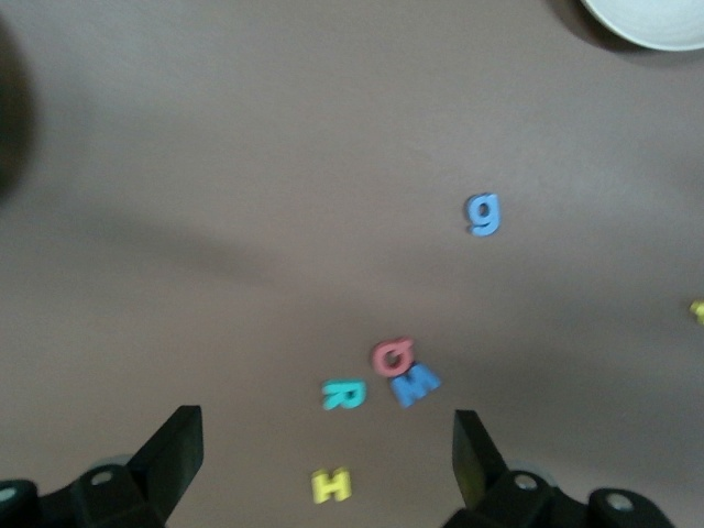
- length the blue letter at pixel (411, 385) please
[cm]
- 3.9 cm end to end.
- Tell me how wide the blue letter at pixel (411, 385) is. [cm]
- It's about 2.5 cm across.
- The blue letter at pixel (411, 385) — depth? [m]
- Looks like 0.384 m.
